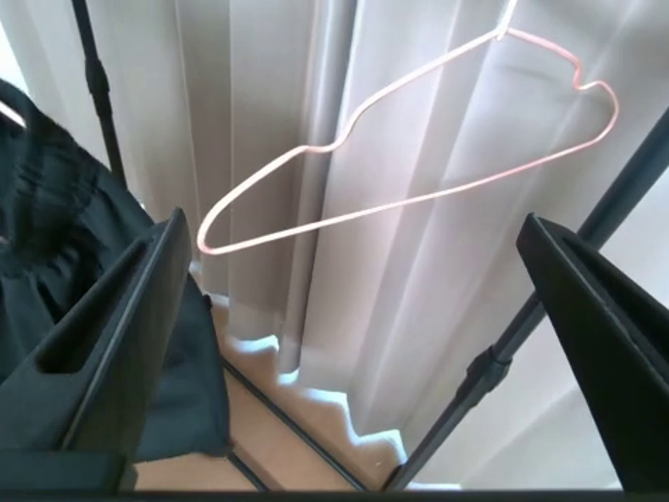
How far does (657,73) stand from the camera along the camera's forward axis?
1.294 feet

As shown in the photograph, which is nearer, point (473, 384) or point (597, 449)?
point (473, 384)

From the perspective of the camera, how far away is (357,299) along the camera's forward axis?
0.960 metres

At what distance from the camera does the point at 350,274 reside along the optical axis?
35.68 inches

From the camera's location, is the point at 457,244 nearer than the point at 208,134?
Yes

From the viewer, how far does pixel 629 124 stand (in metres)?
0.430

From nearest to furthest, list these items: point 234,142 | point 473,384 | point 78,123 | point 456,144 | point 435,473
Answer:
1. point 473,384
2. point 456,144
3. point 234,142
4. point 435,473
5. point 78,123

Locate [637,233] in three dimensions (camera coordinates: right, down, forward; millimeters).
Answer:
(315, -18, 469)

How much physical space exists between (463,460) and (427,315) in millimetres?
448

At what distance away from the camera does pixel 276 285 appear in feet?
3.874

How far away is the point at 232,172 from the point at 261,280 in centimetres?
33.9

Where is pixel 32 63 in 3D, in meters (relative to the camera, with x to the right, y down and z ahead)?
(-1.014, -0.630, 1.447)

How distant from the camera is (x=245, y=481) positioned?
43.56 inches

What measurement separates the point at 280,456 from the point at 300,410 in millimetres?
139

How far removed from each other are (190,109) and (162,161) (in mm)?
293

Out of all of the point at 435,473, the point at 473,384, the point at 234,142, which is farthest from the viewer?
the point at 435,473

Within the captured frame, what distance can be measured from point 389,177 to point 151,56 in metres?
0.641

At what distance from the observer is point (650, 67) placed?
39.6 cm

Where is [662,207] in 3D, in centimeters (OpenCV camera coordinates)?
(31.9, -4.3, 43.9)

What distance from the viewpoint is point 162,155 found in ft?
3.881

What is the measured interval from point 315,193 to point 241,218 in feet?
0.833

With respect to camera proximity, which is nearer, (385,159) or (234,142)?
(385,159)

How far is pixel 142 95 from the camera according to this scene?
1059 mm
